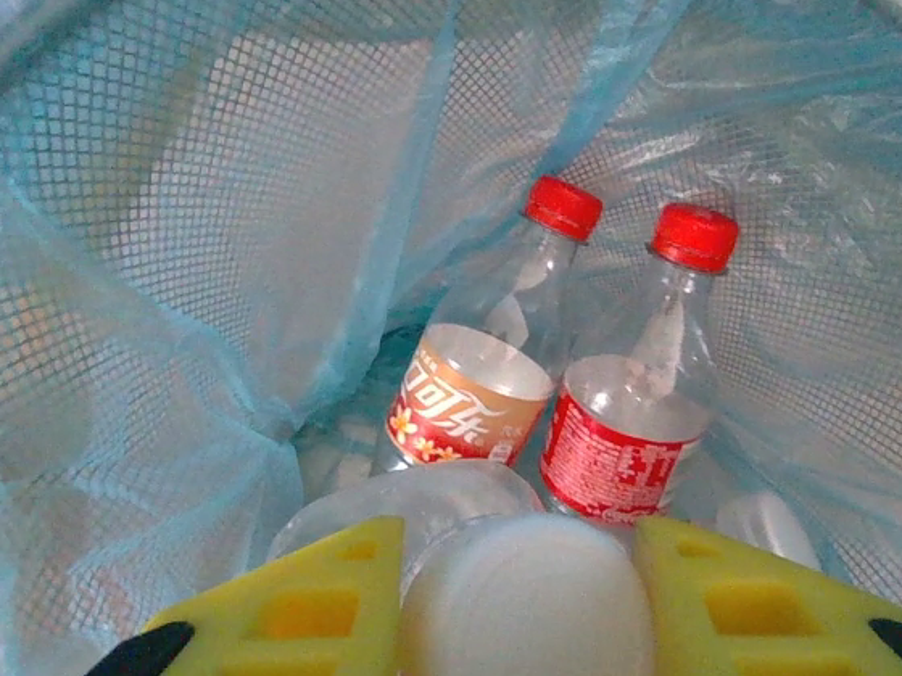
left or right from the gripper to the orange-gold label @ (469, 390): Left
left or right from the gripper to the red label @ (612, 465): Right
the orange-gold label @ (469, 390) forward separation from the gripper tips along the gripper's axis: 143 millimetres
